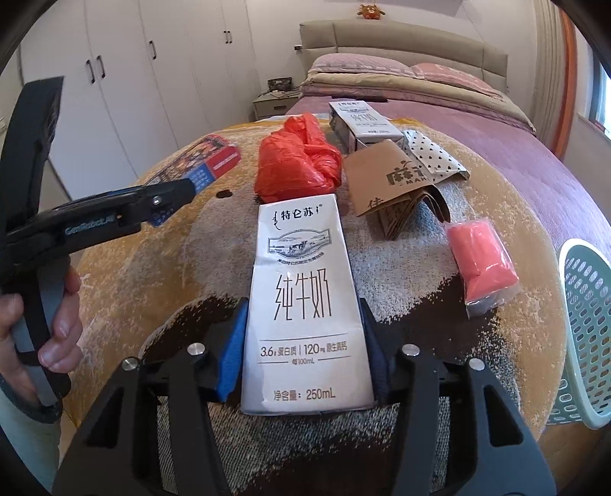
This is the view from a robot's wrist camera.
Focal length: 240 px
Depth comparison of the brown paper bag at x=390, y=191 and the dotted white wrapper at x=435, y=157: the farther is the dotted white wrapper.
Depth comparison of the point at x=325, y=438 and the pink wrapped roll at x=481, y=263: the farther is the pink wrapped roll at x=481, y=263.
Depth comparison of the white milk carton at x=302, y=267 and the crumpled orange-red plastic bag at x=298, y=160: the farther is the crumpled orange-red plastic bag.
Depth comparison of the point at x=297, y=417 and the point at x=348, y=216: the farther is the point at x=348, y=216.
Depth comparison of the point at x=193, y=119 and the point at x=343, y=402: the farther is the point at x=193, y=119.
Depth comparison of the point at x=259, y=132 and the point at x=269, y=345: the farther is the point at x=259, y=132.
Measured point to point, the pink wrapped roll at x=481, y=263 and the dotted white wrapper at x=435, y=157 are 13.2cm apart.
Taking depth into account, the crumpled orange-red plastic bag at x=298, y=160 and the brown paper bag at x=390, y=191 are 7.1cm apart.
